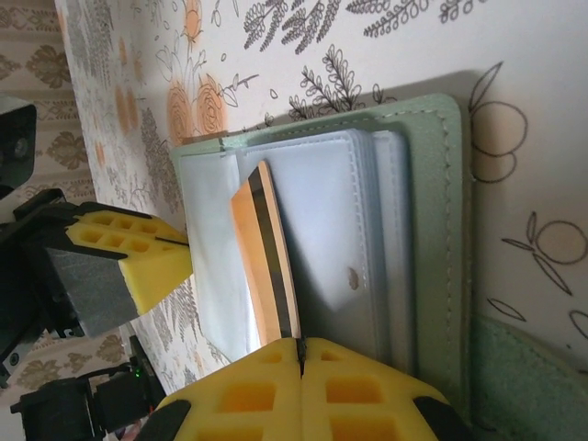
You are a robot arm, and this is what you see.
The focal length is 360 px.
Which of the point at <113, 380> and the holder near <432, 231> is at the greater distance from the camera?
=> The point at <113, 380>, it's more distant.
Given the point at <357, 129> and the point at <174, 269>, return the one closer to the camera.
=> The nearer one is the point at <357, 129>.
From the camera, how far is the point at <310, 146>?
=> About 3.5 inches from the camera.
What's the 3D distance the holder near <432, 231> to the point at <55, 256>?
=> The distance is about 6.7 inches.
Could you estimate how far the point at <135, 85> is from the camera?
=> I'd say 9.6 inches.
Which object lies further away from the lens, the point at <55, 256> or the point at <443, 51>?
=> Farther: the point at <55, 256>
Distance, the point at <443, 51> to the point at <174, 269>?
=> Roughly 6.6 inches.
